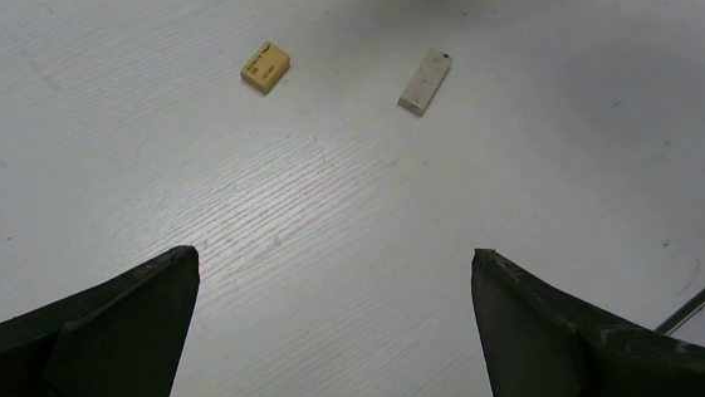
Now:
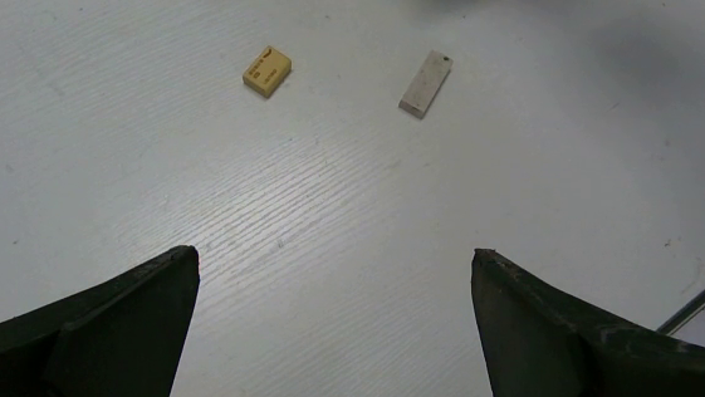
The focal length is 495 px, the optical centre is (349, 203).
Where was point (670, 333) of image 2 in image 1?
[668, 333]
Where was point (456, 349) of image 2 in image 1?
[454, 349]
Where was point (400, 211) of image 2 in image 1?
[398, 209]
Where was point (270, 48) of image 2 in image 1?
[269, 44]
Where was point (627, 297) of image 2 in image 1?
[625, 297]
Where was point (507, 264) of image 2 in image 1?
on the gripper
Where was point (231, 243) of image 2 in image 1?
[228, 240]
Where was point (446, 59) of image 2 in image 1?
[446, 56]
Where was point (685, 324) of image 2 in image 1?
[683, 325]
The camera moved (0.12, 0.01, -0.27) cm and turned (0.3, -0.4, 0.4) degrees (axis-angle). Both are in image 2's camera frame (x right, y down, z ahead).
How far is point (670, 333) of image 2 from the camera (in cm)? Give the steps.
In image 1: (668, 333)
Lens distortion: small
With the camera's turn undone = (668, 333) rotated by (-0.3, 0.4, -0.4) degrees = (674, 334)
Shift in x = 674 - 670 = 4 px, too small to triangulate
Estimated depth: about 36.2 cm
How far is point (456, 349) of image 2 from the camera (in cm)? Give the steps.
In image 1: (454, 349)
Lens distortion: small
With the camera's turn undone = (454, 349) rotated by (-0.3, 0.4, -0.4) degrees = (459, 351)
Shift in x = 459 - 456 = 3 px, too small to triangulate
Estimated depth: about 34.0 cm
